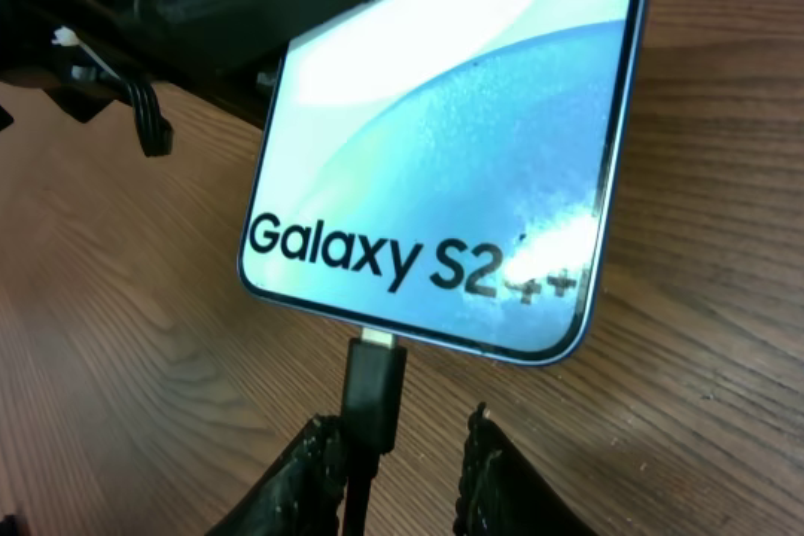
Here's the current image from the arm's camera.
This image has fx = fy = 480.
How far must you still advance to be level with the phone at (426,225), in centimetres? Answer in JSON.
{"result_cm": 1.0}
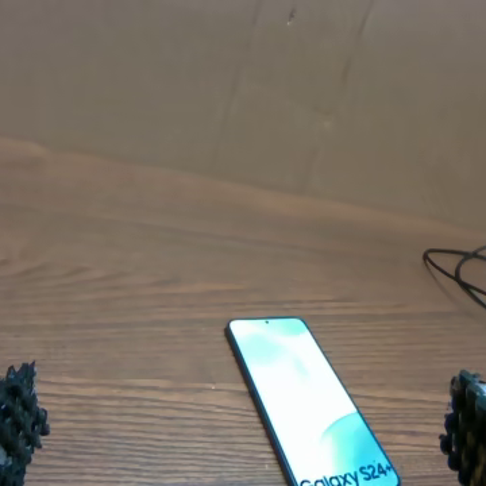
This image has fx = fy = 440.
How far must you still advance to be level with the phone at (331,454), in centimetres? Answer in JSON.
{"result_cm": 12.5}
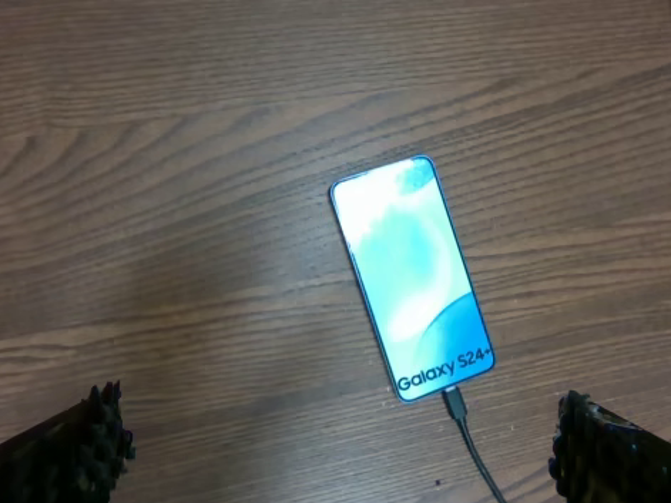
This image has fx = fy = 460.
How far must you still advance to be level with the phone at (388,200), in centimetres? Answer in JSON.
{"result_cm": 23.0}
